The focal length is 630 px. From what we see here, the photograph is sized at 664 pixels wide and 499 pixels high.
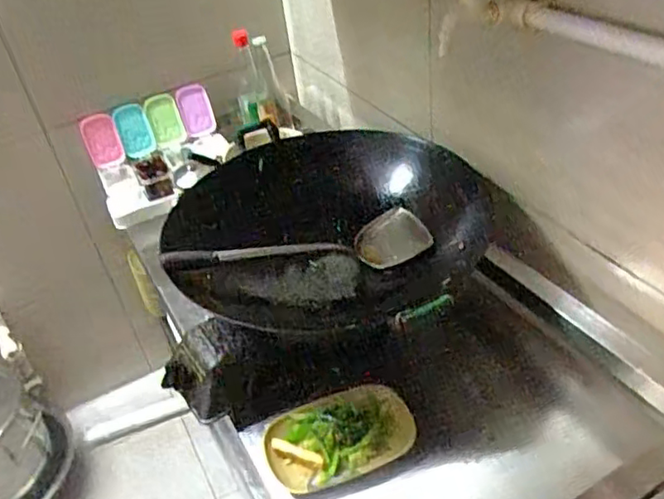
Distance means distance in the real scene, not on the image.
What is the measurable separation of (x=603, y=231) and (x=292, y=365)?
1.542 ft

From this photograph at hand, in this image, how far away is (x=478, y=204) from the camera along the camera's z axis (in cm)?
105.7

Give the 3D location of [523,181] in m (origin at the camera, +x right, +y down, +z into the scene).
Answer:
(0.388, -0.137, 1.272)

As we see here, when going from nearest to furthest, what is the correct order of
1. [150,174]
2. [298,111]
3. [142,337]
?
[150,174] → [298,111] → [142,337]

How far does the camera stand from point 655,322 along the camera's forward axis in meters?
0.81

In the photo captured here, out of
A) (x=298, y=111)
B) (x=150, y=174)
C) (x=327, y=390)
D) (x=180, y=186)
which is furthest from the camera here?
(x=298, y=111)

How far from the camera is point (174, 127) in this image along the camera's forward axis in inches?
60.52

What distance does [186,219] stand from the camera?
1.28 metres

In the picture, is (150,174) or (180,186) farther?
(150,174)

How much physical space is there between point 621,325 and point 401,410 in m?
0.32

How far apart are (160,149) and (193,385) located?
791mm

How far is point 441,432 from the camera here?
97.4cm

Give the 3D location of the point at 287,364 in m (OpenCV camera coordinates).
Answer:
(-0.066, 0.170, 0.932)

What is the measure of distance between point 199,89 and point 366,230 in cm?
65.8

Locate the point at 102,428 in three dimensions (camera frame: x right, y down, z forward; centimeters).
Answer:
(-68.6, 53.3, 187.7)

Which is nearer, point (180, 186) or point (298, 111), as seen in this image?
point (180, 186)

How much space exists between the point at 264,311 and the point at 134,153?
0.80 meters

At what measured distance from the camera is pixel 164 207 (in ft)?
4.59

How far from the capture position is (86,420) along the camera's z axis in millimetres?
2075

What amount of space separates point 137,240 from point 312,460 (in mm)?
742

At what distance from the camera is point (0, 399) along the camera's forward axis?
1.57 meters

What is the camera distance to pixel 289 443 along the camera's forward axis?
2.767 ft

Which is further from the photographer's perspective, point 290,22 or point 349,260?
point 290,22
